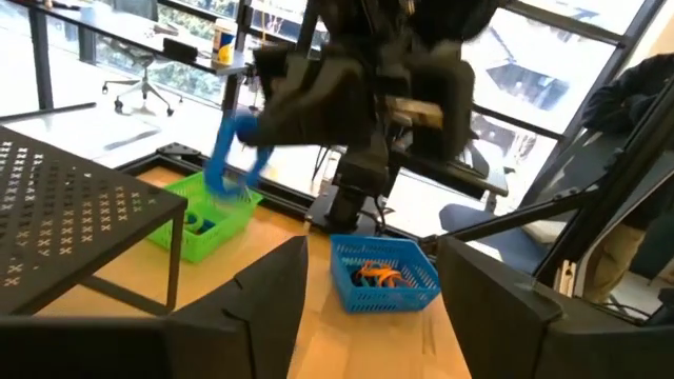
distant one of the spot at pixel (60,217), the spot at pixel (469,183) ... spot at pixel (469,183)
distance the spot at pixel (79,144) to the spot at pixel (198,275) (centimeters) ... 230.9
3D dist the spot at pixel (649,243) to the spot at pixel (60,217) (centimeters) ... 376.5
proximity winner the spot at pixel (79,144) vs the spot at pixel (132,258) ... spot at pixel (132,258)
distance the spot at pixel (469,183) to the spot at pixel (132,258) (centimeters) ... 82.3
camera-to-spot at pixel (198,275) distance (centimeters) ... 44.1
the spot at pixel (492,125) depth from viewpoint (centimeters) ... 312.9
